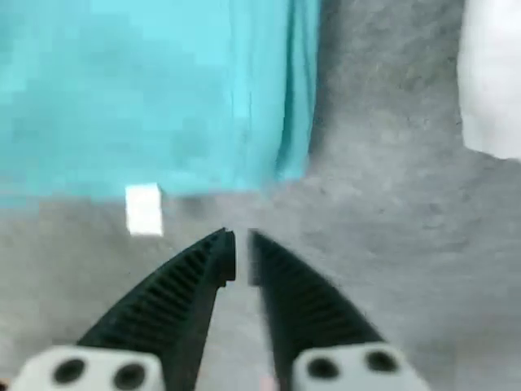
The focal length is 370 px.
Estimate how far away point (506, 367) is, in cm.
24.2
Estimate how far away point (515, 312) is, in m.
0.213
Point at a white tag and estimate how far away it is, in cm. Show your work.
Position in the image: (144, 209)
Endpoints: (125, 210), (162, 209)
Size in the image = √((162 − 125)² + (210 − 209)²) = 37 px
Physical size ≈ 1.8 cm
Depth = focal length × physical size / size in the image = 370 × 1.8 / 37 = 18.0 cm
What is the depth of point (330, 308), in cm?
9.4
